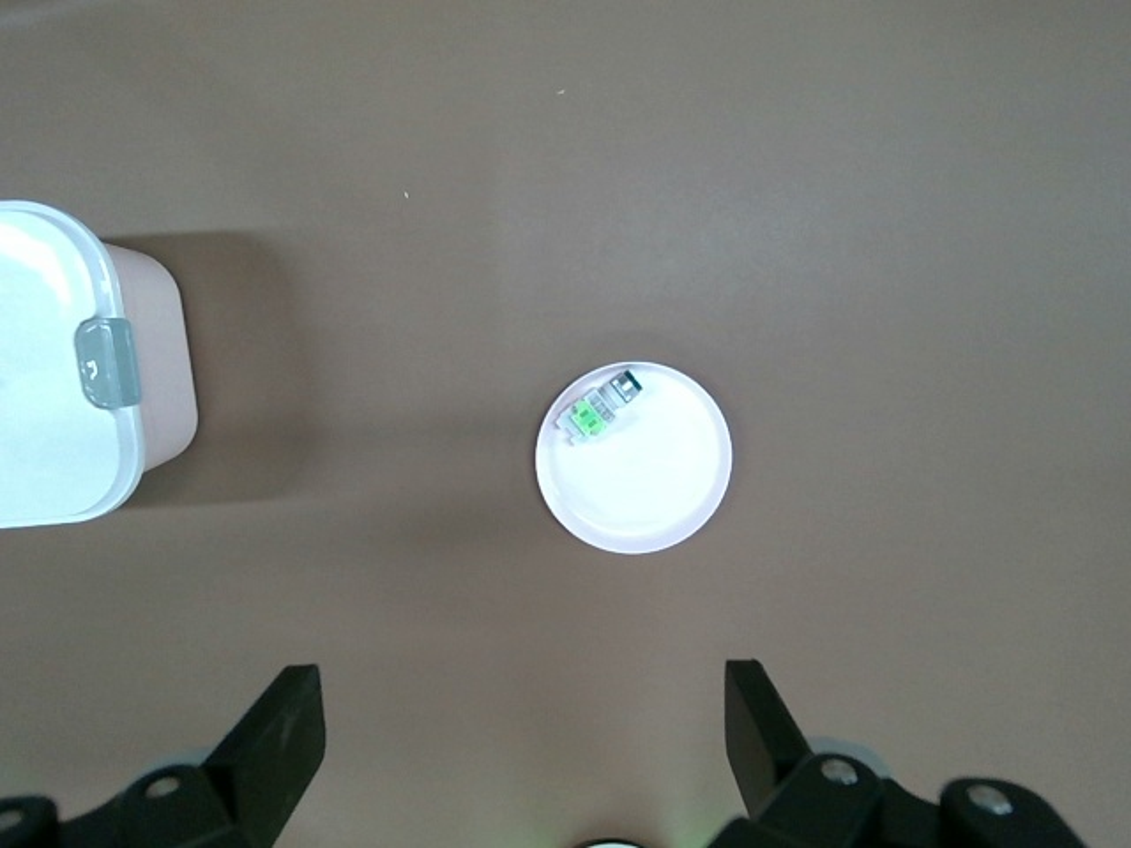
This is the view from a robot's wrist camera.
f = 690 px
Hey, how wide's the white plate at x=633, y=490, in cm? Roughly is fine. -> 18 centimetres
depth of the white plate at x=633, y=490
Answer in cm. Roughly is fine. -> 66 centimetres
